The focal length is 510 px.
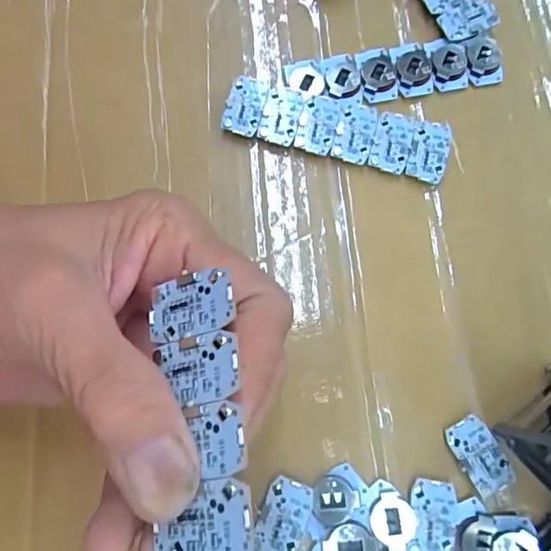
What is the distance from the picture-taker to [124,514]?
0.438 feet

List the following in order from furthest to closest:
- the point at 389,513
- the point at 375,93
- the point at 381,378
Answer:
the point at 375,93 → the point at 381,378 → the point at 389,513

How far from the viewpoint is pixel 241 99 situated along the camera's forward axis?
245mm

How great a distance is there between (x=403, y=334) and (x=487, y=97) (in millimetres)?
128

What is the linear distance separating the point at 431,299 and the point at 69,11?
0.244 meters

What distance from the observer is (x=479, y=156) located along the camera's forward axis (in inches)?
9.74

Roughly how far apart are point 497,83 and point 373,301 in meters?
0.130

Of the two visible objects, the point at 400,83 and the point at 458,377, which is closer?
the point at 458,377

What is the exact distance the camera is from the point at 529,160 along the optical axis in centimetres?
24.7

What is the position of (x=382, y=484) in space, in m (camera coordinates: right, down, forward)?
(0.043, 0.084, 0.205)

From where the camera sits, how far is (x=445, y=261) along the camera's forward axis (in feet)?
0.771

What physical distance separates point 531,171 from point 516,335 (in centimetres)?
8.0

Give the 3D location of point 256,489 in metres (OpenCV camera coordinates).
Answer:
(-0.008, 0.086, 0.204)

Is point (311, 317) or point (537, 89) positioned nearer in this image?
point (311, 317)

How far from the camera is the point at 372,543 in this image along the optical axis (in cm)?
19.6

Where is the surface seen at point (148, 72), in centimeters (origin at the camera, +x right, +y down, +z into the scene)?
(-6.5, -10.4, 25.9)

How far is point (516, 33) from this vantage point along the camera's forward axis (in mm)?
256

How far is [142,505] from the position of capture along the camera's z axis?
0.386 ft

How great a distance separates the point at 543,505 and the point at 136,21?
0.297 meters

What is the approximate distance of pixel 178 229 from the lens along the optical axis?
0.511 ft

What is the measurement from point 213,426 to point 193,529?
0.025 meters

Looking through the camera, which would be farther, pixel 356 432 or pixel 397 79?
pixel 397 79

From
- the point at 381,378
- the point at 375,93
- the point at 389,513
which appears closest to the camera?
the point at 389,513
